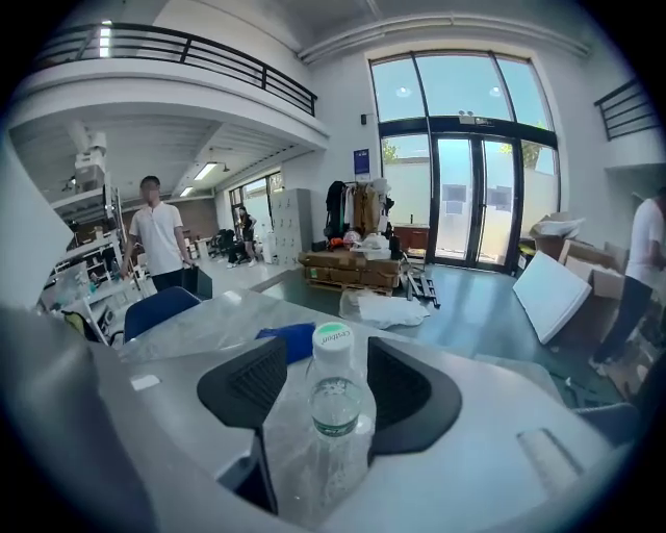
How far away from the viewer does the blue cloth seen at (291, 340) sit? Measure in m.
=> 0.33
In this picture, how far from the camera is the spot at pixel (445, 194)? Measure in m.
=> 2.19
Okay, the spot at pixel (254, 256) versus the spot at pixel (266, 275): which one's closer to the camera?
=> spot at pixel (266, 275)
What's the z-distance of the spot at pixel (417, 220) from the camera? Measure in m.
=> 2.54
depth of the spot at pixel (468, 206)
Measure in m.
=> 2.05
